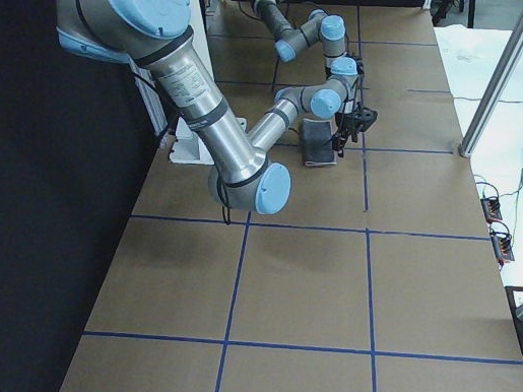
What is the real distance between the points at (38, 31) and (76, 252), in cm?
59.0
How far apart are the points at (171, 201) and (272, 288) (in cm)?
49.8
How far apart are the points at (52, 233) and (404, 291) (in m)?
0.99
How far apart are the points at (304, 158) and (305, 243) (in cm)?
37.9
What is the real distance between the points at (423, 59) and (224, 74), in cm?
96.9
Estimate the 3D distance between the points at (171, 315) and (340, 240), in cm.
56.2
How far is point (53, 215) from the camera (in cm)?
99.7
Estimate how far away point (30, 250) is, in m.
0.93
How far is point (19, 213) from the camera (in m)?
0.87
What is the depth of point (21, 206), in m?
0.87
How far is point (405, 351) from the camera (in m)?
1.01
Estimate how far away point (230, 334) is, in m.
1.03
